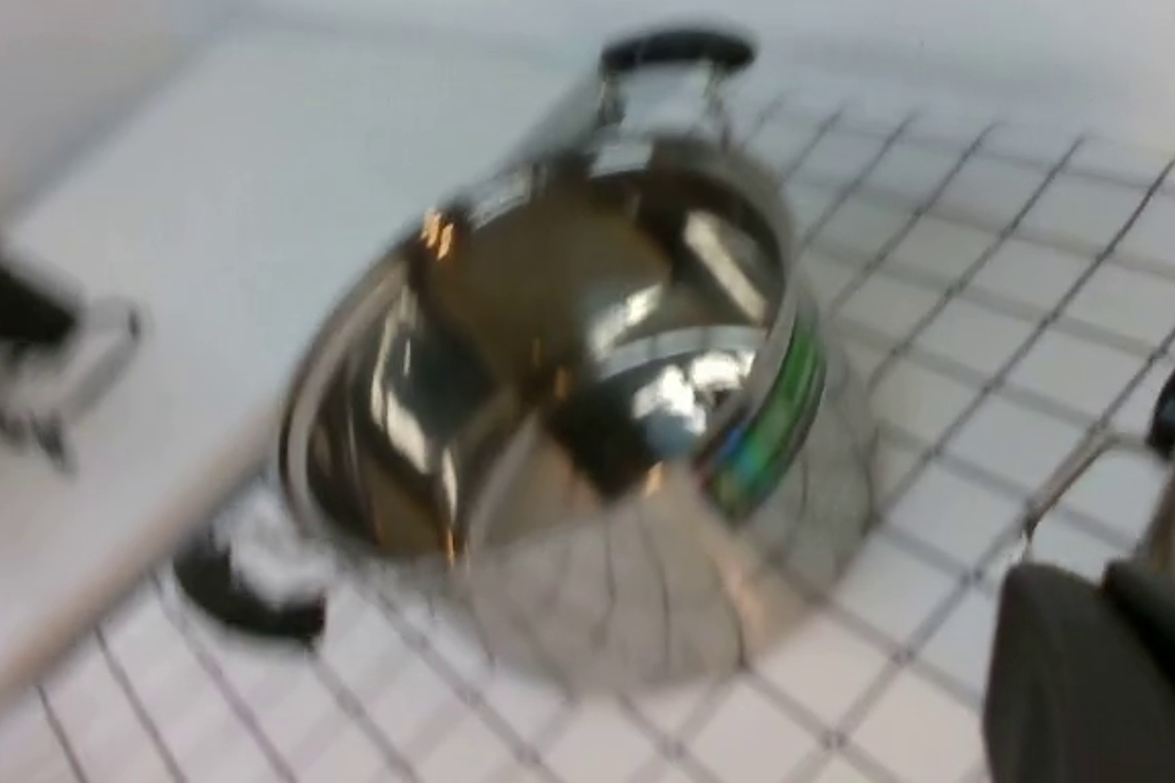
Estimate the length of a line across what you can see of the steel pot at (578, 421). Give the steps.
Physical size ≈ 24.2 cm
Edge pixels: (445, 203), (809, 603)
Size in pixels = √((809 - 445)² + (603 - 203)²) = 541 px
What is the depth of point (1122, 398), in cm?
48.9
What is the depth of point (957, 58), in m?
0.619
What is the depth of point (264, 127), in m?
1.144
